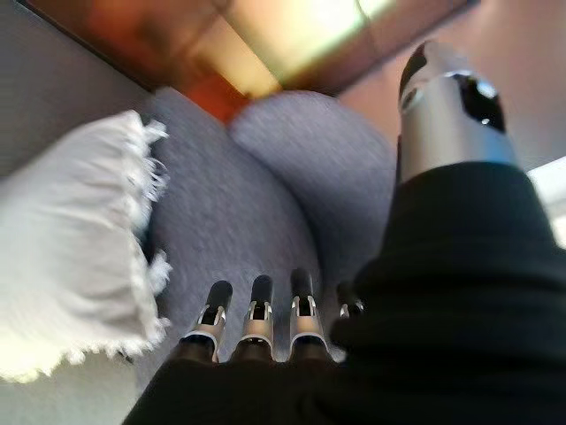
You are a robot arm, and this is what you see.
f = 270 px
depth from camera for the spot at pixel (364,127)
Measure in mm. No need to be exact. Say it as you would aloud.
Eight hundred sixty-five millimetres

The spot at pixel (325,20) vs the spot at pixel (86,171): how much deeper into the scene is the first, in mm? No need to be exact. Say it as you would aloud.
Six hundred thirty millimetres

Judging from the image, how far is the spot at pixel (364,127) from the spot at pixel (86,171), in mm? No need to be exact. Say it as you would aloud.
Seven hundred fifty-four millimetres

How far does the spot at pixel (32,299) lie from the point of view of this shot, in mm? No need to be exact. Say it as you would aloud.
Three hundred eighty-five millimetres

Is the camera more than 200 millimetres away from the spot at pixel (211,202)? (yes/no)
Yes

